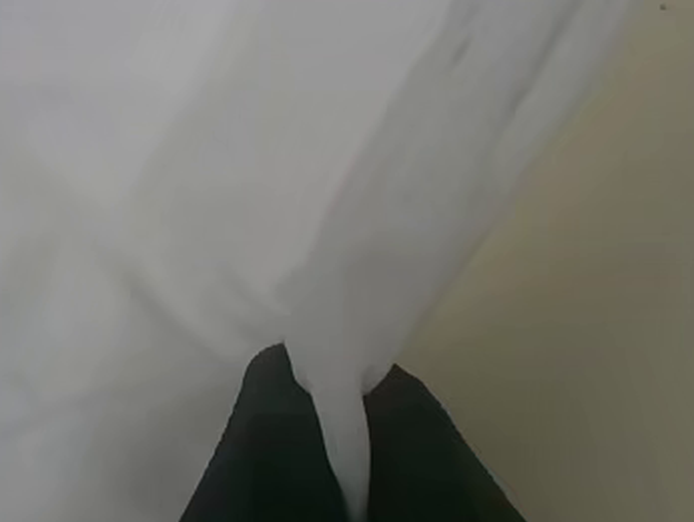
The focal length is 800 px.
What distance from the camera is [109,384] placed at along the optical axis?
0.105 metres

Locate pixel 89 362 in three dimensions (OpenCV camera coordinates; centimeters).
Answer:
(-3.6, 1.4, 10.6)

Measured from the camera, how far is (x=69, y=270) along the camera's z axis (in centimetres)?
11.3

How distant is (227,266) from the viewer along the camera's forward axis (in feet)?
0.363

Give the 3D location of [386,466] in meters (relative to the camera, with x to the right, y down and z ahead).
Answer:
(0.003, 0.017, 0.065)

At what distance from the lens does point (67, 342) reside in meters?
0.108

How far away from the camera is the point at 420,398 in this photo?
0.072 meters

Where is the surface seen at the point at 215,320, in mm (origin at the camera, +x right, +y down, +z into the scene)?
(-18, 8, 107)

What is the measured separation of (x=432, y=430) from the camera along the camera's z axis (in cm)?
6.9

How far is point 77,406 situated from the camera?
0.339 feet

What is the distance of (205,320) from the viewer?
107mm

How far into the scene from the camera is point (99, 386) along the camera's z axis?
10.4 centimetres
